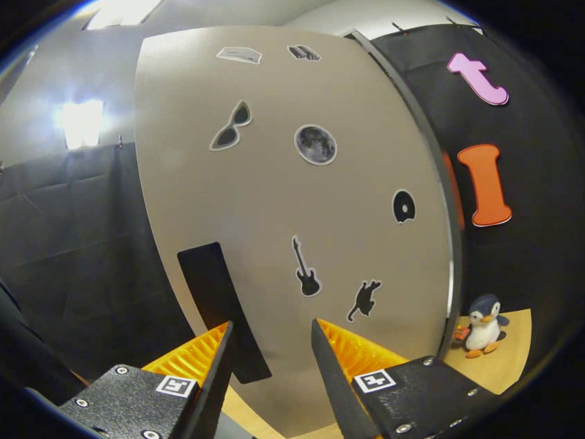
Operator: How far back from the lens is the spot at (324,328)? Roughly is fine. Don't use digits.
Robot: Thirteen centimetres.
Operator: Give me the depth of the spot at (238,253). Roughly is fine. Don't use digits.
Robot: Fifteen centimetres.
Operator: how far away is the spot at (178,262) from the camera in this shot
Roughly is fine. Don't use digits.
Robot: Thirteen centimetres.
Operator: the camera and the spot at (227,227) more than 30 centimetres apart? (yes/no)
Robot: No.
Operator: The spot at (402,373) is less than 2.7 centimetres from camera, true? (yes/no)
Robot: No.
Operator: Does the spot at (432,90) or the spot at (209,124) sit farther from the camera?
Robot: The spot at (432,90).
